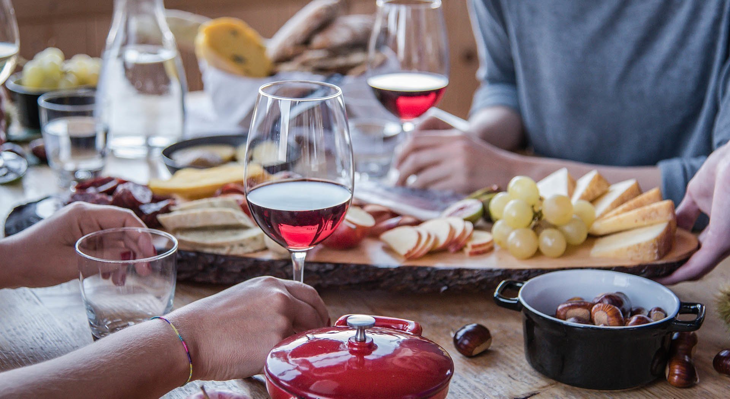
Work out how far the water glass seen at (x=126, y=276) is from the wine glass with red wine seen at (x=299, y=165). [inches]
6.6
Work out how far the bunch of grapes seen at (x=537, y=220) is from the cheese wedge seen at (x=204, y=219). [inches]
12.6
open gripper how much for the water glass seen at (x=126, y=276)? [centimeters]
9.3
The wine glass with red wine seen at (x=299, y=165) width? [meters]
0.081
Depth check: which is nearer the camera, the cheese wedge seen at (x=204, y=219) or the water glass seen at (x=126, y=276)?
water glass
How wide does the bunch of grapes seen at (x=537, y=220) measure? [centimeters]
9.5
